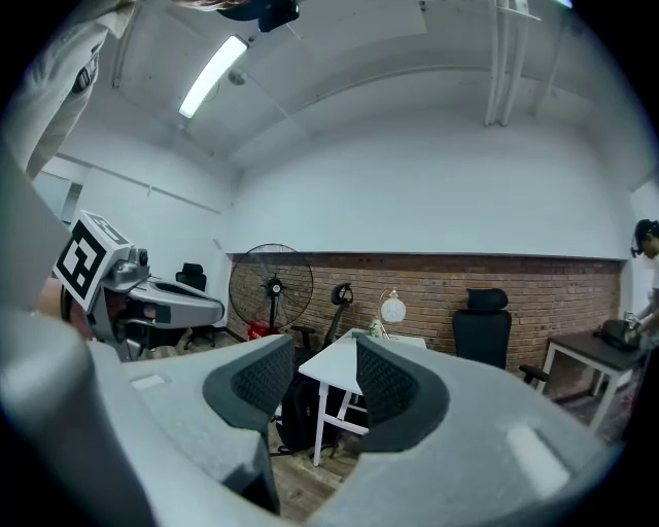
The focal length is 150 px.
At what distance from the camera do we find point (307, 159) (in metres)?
1.830

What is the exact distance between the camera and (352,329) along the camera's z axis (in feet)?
4.132

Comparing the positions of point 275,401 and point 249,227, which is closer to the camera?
point 275,401

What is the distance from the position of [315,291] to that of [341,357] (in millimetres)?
924

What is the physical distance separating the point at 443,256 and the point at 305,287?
4.454 feet

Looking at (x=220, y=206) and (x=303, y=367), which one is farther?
(x=220, y=206)

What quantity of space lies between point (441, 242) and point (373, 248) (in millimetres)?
539

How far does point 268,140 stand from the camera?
197.1cm

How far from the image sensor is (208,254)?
2.365 m

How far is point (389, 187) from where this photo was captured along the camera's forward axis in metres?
1.273

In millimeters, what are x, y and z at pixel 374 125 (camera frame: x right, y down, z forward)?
(534, -1576, 1430)

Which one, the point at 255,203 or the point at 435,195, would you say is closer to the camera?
the point at 435,195

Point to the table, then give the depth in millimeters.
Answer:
(336, 360), 731 millimeters

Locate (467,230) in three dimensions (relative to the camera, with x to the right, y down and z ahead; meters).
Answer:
(1.054, -0.235, 0.935)

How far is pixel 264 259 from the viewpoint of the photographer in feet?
4.737

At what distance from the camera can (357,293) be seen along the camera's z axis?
1.423 meters

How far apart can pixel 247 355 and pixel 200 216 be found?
3.095m

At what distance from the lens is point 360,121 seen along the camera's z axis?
1.522m
